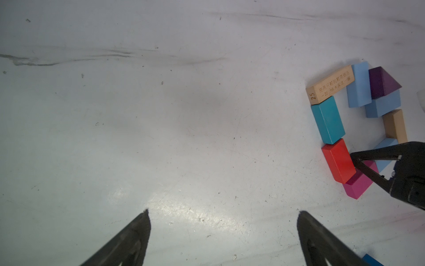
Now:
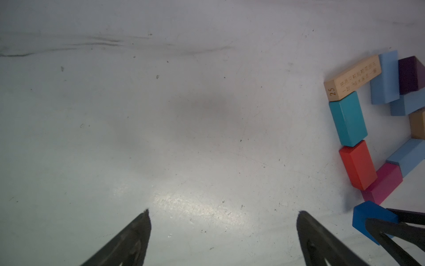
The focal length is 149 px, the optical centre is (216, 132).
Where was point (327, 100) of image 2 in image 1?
[309, 104]
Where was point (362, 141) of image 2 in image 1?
[341, 140]
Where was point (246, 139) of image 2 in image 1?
[238, 137]
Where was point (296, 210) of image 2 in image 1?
[285, 202]
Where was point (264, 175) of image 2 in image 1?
[255, 170]
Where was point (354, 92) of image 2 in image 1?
[332, 97]
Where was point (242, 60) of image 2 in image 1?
[234, 69]
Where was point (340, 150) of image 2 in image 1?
[322, 148]
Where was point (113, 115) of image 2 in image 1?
[123, 115]
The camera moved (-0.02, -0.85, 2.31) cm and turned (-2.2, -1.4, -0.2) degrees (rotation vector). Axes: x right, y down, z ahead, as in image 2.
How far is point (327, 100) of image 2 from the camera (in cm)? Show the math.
Same point in image 1: (309, 104)
Lens distortion: small
With the camera's turn undone = (309, 104) rotated by (2.2, 1.4, 0.2) degrees = (315, 98)
Shift in x = 315 - 327 = -12 px
Pixels from centre = 315 - 216 = 99 px
Depth = (focal length × move right - pixels from centre × move ahead) / shift = (149 × (-0.02) - 99 × 2.31) / (-12) = (-2.98 - 228.69) / (-12) = -231.67 / (-12) = 19.3 cm
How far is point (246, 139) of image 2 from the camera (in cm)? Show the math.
Same point in image 1: (238, 137)
Lens distortion: small
With the camera's turn undone = (238, 137) rotated by (2.2, 1.4, 0.2) degrees = (242, 131)
Shift in y = 131 - 139 = -8 px, too small to triangulate
Depth by eye ≈ 16.6 cm
